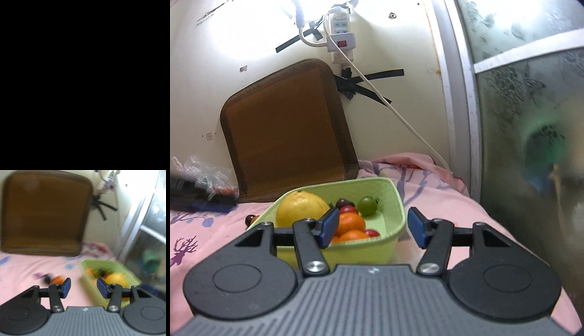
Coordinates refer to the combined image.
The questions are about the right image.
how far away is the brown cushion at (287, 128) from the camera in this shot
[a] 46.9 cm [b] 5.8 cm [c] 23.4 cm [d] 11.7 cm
a

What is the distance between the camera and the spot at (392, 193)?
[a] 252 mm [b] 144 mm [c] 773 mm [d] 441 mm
a

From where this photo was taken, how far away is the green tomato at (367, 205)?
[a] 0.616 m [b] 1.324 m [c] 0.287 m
c

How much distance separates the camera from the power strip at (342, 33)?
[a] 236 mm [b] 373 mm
b

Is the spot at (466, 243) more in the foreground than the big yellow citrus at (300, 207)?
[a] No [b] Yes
b

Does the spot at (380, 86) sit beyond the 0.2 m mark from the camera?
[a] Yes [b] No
a

